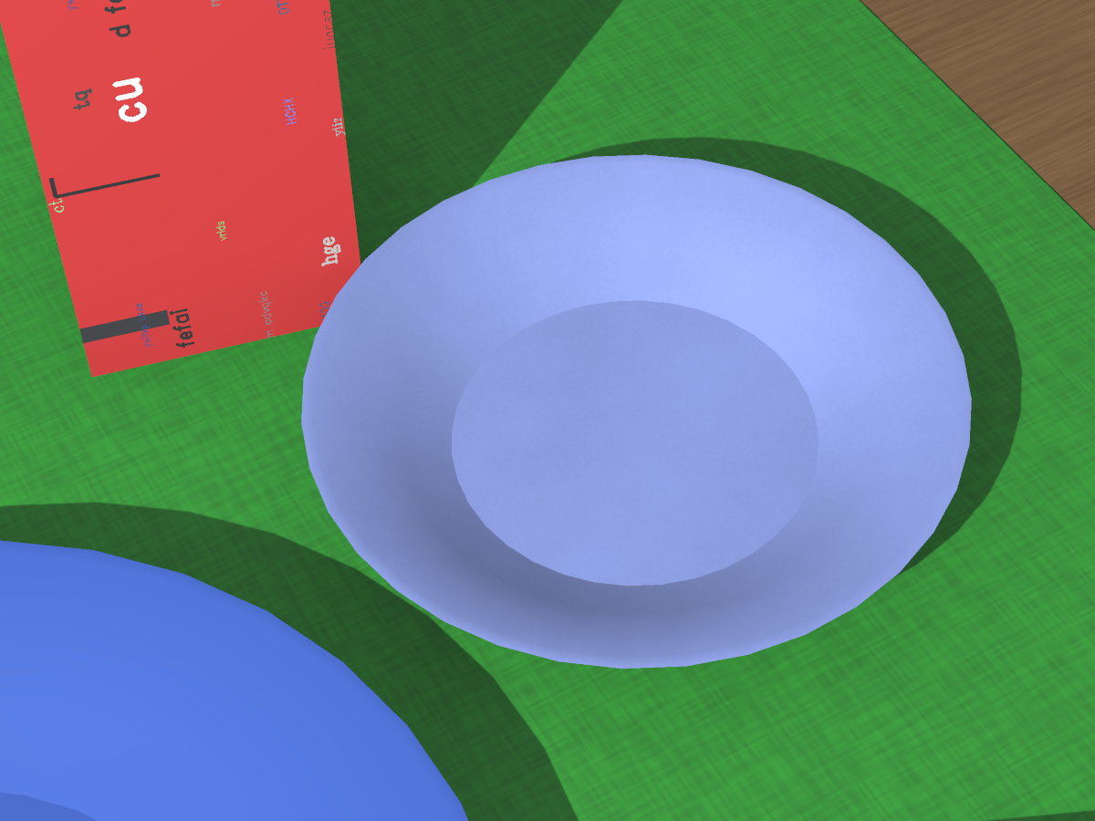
Prompt: distance from camera to pixel 506,342 in inches? Just the number.
Response: 24.0

Prompt: How far is the plate located at 636,411 away from pixel 349,145 in inches? Just the number.
Response: 5.0

Prompt: What's the camera depth reading for the plate located at 636,411 in inches? Just the number.
Response: 23.4

Prompt: From the camera, how far is pixel 8,99 in inches? Just the number.
Response: 26.7

Prompt: Compared with pixel 17,771, is pixel 349,145 farther from the camera? (yes/no)
Response: Yes

